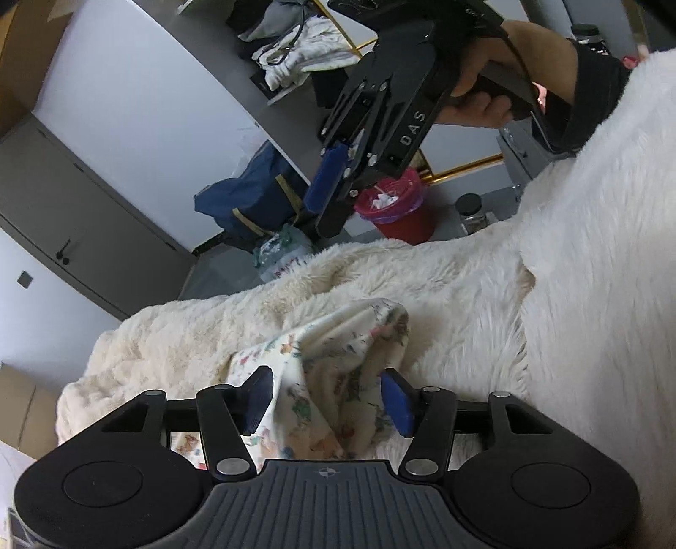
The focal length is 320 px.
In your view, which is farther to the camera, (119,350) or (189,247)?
(189,247)

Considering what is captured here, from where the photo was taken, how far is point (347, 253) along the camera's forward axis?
1.225ft

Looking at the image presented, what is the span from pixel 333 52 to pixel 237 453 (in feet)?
3.570

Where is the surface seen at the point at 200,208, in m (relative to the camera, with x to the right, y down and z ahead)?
(-0.613, -0.448, 1.378)

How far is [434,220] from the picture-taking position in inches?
45.64

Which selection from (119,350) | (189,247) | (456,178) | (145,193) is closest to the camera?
(119,350)

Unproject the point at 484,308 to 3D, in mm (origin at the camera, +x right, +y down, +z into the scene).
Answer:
(85, 3, 160)

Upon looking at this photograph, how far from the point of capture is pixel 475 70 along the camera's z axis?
0.470 feet

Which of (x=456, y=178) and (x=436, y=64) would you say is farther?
(x=456, y=178)

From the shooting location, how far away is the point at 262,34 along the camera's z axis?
82.4cm

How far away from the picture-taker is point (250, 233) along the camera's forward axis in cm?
146.3

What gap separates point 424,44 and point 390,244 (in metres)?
0.275

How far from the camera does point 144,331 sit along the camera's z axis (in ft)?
2.236

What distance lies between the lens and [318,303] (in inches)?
12.21

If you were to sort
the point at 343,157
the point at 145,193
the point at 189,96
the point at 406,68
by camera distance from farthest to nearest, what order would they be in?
the point at 145,193 → the point at 189,96 → the point at 343,157 → the point at 406,68

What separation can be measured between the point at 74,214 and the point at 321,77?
195.5 cm

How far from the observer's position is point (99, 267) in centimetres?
180.4

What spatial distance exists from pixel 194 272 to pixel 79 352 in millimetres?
1147

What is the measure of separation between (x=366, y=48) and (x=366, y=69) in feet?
2.640

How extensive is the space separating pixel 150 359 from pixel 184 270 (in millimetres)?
2096

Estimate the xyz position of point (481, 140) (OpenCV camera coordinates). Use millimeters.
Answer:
(545, -582, 941)

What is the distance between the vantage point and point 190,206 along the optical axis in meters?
2.038

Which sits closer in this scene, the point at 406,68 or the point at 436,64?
the point at 436,64
